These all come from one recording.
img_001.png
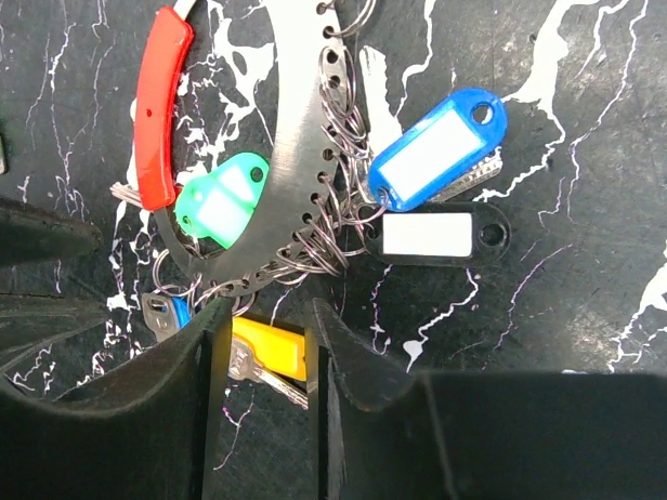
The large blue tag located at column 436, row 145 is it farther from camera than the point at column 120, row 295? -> no
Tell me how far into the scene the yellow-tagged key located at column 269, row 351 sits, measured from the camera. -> I'd say 7.8 inches.
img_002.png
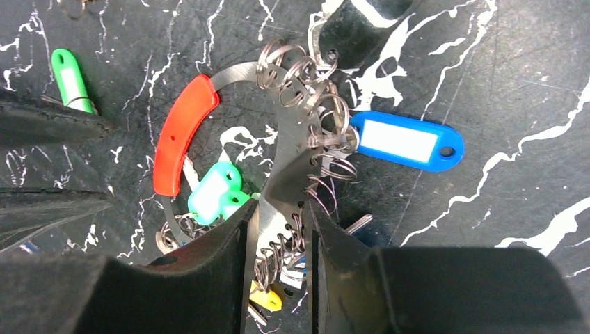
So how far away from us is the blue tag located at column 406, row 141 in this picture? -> The depth is 5.0 inches.
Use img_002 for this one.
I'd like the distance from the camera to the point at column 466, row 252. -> That's 1.3 inches.
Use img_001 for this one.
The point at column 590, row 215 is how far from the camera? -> I'd say 5.9 inches.
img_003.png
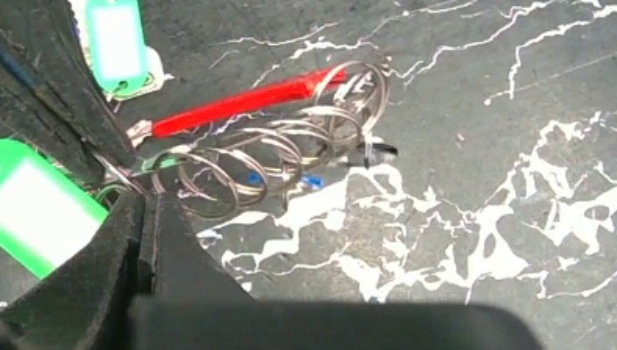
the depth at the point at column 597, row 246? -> Maybe 11.1 inches.
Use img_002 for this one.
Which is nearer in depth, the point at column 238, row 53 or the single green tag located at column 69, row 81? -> It's the point at column 238, row 53.
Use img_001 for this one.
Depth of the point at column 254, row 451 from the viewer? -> 8.6 inches or so.
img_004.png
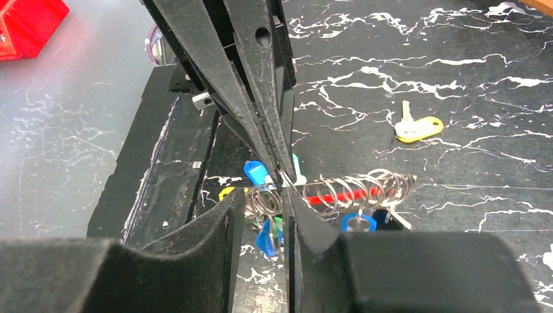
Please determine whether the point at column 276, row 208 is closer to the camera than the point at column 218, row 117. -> yes
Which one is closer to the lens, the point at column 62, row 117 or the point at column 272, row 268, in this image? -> Closer: the point at column 272, row 268
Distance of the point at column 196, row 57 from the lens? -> It's about 5.7 inches away.
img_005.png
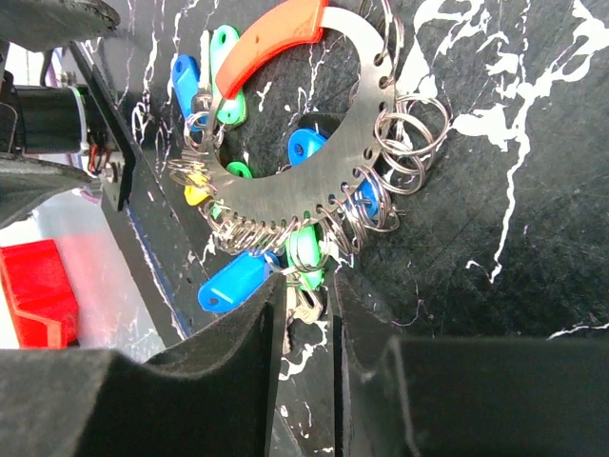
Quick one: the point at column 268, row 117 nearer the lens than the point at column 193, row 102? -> yes
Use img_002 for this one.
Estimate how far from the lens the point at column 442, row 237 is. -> Maybe 5.6 inches.
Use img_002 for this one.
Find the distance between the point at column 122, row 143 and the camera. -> Maybe 7.8 inches.
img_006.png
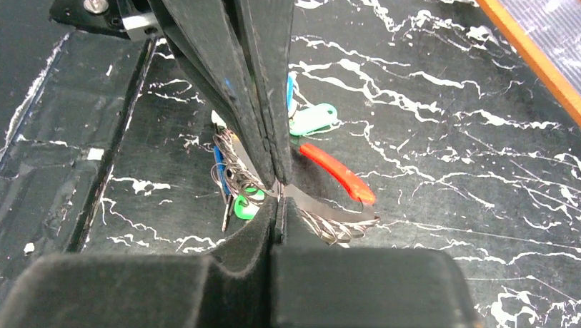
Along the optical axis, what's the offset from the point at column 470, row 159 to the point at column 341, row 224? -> I'd say -5.4 inches.
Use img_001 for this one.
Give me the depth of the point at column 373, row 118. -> 6.5 inches or so.
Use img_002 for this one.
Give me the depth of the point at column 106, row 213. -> 9.3 inches from the camera.
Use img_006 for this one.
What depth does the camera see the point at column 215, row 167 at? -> Looks like 9.7 inches.
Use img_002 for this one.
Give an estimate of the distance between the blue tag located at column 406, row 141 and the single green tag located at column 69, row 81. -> I'd say 7.9 inches.
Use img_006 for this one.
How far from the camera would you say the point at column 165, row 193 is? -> I'd estimate 9.1 inches.
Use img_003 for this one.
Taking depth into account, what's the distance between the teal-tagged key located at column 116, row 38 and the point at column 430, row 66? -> Somewhere around 5.0 inches.
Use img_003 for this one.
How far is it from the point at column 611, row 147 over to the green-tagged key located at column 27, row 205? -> ~9.0 inches
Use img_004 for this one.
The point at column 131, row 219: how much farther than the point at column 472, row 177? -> by 1.9 inches
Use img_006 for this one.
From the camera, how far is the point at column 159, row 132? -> About 9.9 inches.
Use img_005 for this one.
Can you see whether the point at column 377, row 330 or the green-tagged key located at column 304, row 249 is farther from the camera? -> Probably the green-tagged key located at column 304, row 249.
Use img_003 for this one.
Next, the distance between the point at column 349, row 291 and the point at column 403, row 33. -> Close to 4.1 inches.
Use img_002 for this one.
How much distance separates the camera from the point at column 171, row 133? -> About 6.6 inches.
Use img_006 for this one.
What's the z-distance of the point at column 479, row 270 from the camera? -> Roughly 9.9 inches from the viewpoint.
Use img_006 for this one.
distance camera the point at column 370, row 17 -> Approximately 13.7 inches.
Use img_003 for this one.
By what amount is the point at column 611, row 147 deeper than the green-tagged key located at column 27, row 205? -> It's 5.5 inches deeper.
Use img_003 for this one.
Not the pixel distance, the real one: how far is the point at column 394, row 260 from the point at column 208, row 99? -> Roughly 3.8 inches.
